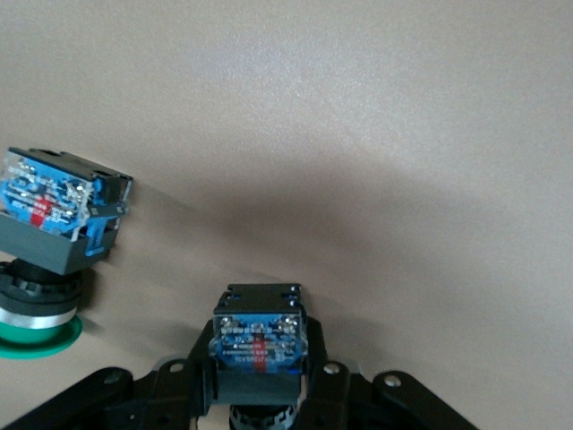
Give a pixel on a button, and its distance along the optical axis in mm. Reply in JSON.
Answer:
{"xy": [260, 344], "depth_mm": 125}

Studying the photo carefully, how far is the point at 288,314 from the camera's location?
12.5cm

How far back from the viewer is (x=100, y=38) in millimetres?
138

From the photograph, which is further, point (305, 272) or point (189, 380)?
point (305, 272)

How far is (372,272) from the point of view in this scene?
14.9cm

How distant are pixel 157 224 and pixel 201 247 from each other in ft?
0.07

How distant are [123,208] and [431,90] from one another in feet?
0.44

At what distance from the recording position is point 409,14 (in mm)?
128

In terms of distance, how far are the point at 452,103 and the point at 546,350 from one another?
0.12 meters

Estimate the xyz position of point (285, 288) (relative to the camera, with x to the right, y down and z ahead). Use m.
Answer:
(-0.002, 0.030, 0.148)

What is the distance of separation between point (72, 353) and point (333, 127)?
0.538 feet

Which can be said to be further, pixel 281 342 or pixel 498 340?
pixel 498 340

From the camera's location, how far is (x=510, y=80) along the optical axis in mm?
130

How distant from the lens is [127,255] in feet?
0.51

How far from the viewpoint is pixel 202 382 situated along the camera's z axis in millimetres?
123

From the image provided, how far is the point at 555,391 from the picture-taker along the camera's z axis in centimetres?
15.3

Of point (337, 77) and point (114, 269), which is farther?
point (114, 269)

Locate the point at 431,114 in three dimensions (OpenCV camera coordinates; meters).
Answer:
(0.056, -0.040, 0.134)
